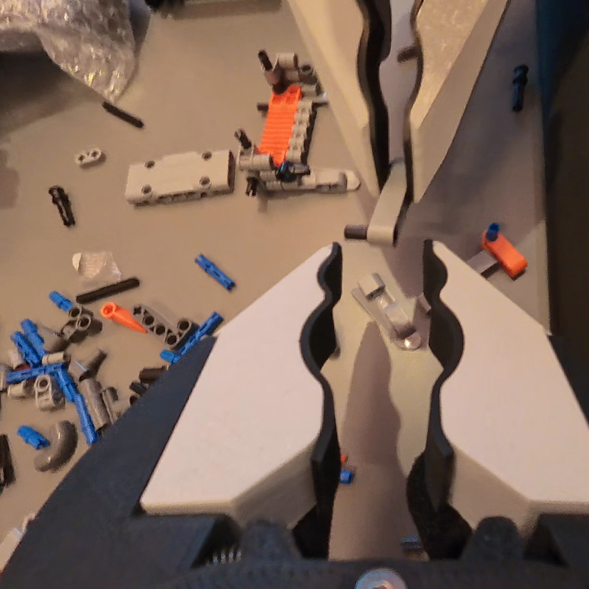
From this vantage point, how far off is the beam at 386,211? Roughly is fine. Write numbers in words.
thirteen centimetres

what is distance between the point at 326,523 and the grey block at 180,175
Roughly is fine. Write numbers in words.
eighteen centimetres

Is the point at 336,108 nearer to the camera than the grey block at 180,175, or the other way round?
the point at 336,108

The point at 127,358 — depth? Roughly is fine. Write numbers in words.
twenty-three centimetres

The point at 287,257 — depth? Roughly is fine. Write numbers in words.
twenty-two centimetres

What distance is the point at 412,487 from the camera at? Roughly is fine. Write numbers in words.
sixteen centimetres

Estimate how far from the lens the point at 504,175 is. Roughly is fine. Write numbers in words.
nineteen centimetres

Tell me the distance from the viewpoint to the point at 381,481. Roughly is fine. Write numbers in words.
seventeen centimetres

